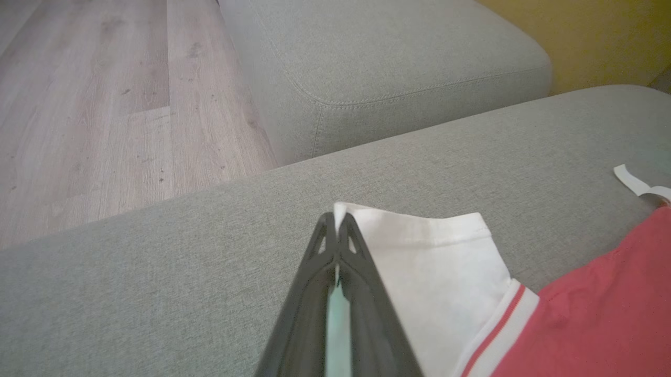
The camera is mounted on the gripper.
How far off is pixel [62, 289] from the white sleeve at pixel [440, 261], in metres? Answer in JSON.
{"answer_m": 0.269}
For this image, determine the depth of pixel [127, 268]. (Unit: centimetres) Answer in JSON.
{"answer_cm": 18.2}
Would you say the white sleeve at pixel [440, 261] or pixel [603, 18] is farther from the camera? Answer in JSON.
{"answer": "pixel [603, 18]"}
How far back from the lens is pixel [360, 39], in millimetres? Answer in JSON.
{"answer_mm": 429}
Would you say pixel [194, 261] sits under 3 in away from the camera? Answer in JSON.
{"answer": false}
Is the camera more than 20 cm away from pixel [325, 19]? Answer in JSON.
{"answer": true}
